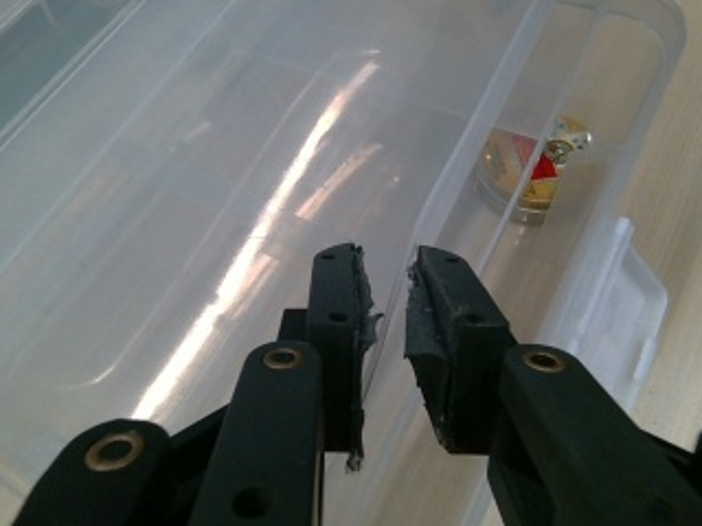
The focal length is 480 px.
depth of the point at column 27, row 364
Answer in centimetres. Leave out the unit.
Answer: 29.8
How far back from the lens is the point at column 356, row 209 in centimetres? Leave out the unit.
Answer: 32.1
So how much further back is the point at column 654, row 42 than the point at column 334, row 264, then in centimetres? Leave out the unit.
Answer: 25.3
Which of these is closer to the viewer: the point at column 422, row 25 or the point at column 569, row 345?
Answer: point at column 569, row 345
